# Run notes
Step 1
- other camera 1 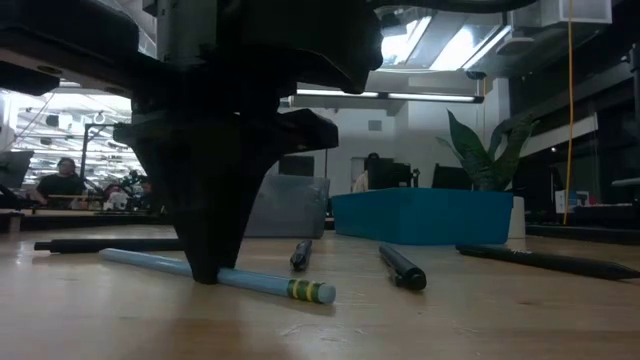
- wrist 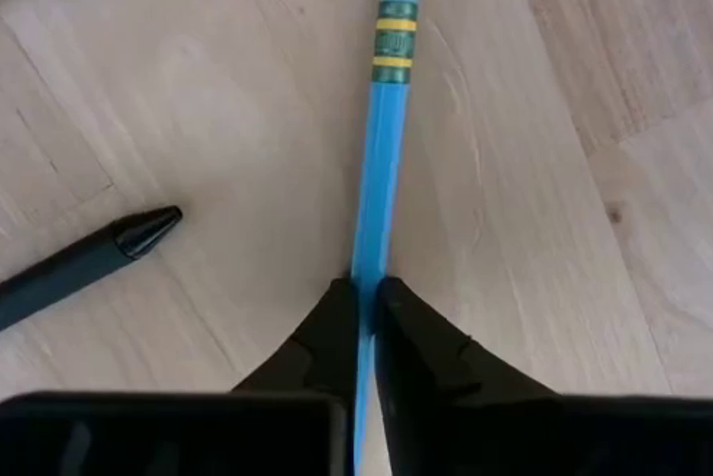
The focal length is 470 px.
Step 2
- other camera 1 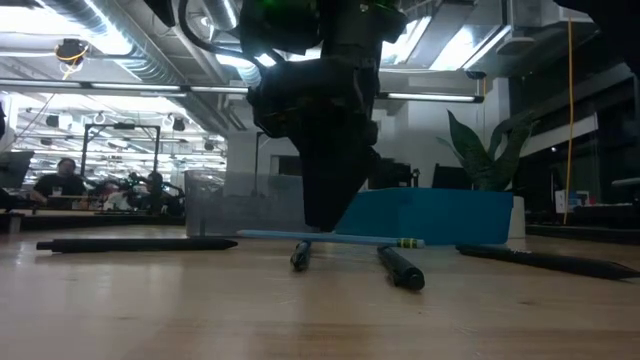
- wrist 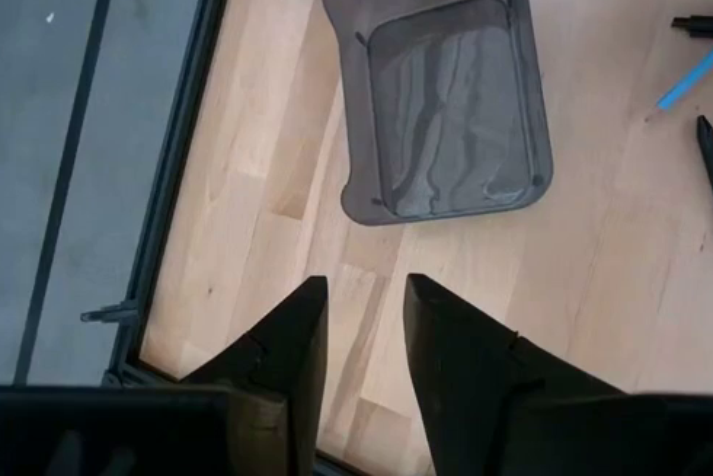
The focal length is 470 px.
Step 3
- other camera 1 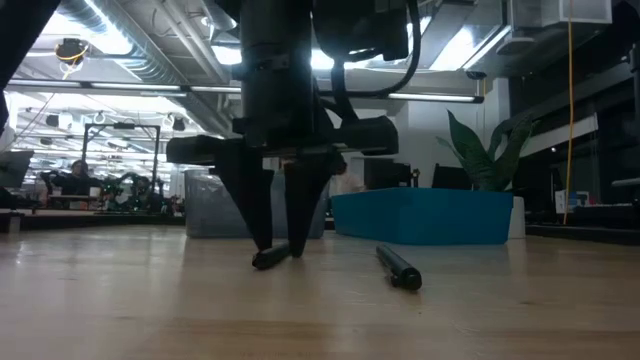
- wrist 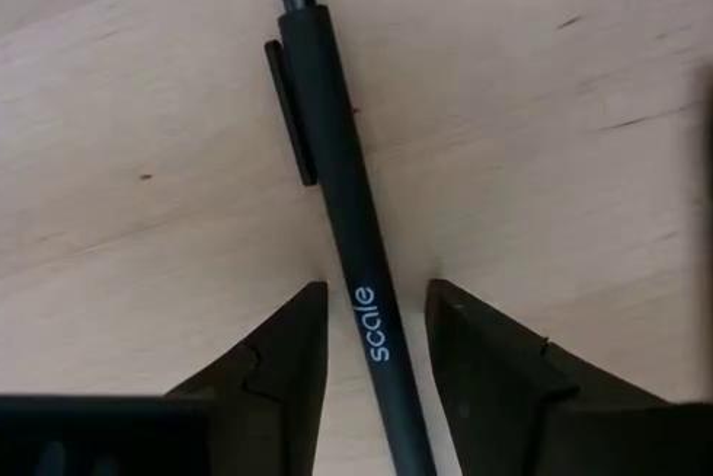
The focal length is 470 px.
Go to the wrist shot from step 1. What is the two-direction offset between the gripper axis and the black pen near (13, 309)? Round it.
left: 8 centimetres and down: 0 centimetres

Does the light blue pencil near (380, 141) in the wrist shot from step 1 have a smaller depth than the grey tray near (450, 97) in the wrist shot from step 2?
yes

